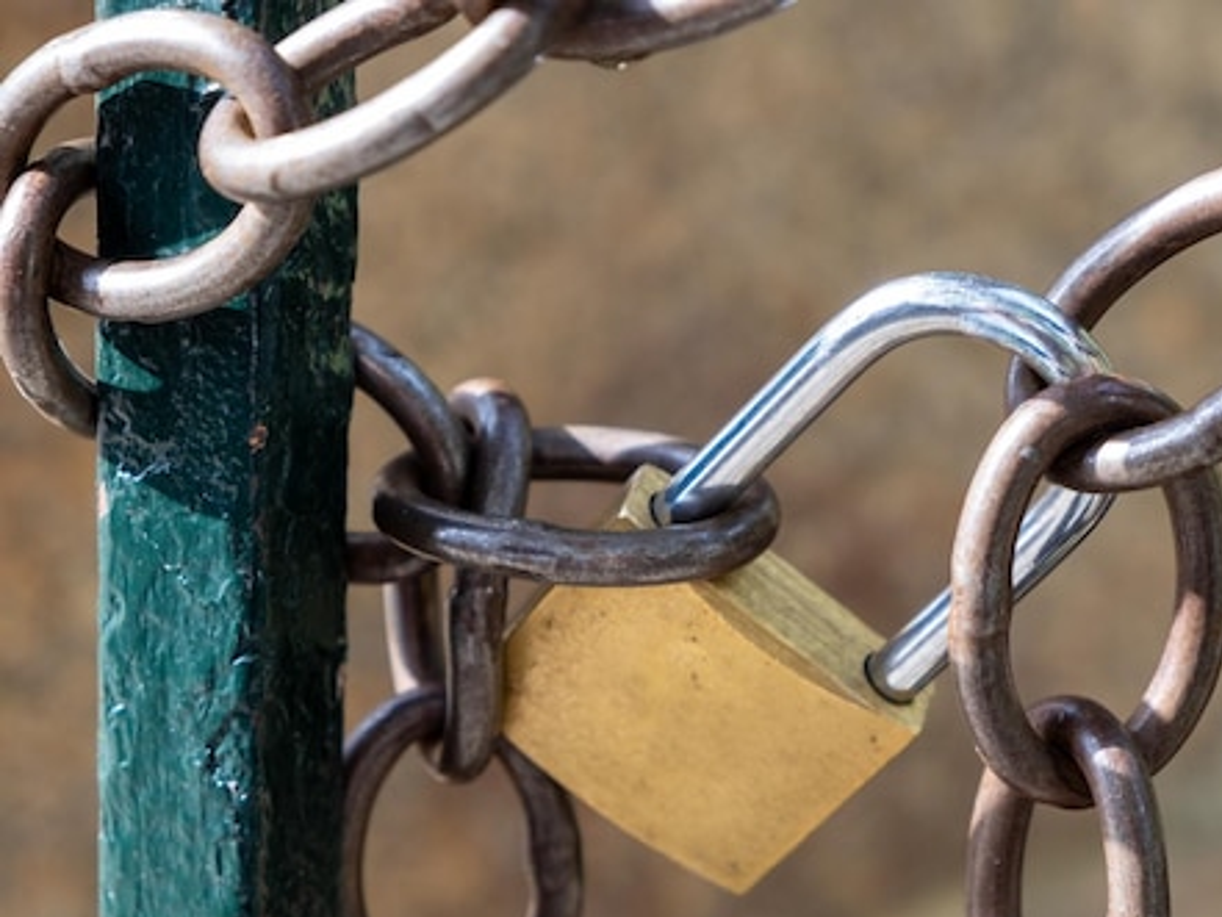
**What depth would a depth sensor at the camera report for the padlock at (760, 635)? [metres] Format: JSON**
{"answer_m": 0.33}

**Report the depth value at the surface at (671, 718). [metres] Format: JSON**
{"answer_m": 0.34}

**Distance of the surface at (1068, 372) from the lens? [metres] Format: JSON**
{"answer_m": 0.30}

**distance camera the surface at (1087, 403)
[metres] Format: JSON**
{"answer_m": 0.30}

**Is the surface at (821, 375) less than 0.8 m out from the lens? Format: JSON**
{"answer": true}

**Distance between the padlock at (760, 635) and the surface at (1068, 372) please
[metres] Format: JSON**
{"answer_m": 0.05}

